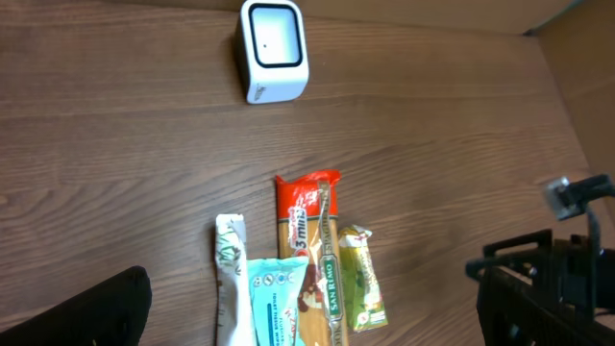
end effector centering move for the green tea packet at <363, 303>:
Right: 7.2cm; down: 26.0cm
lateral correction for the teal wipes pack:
Left
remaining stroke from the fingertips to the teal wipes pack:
21.8cm
